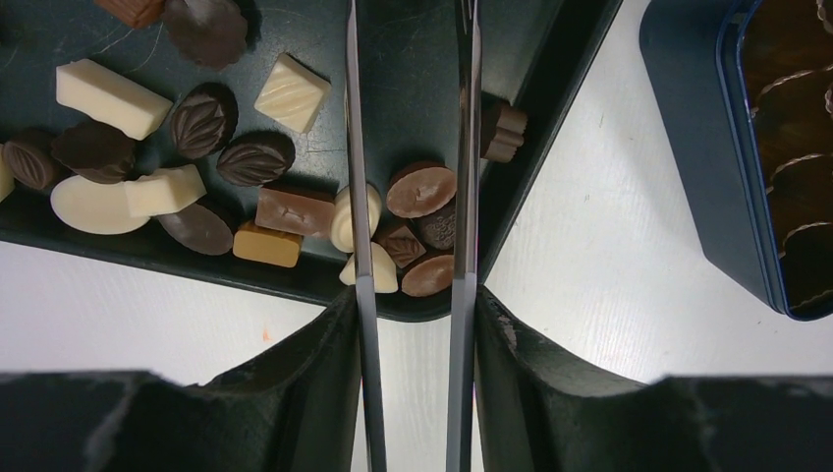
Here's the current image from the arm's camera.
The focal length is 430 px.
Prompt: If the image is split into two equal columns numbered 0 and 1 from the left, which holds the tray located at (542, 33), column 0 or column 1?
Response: Column 1.

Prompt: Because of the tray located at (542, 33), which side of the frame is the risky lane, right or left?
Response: Right.

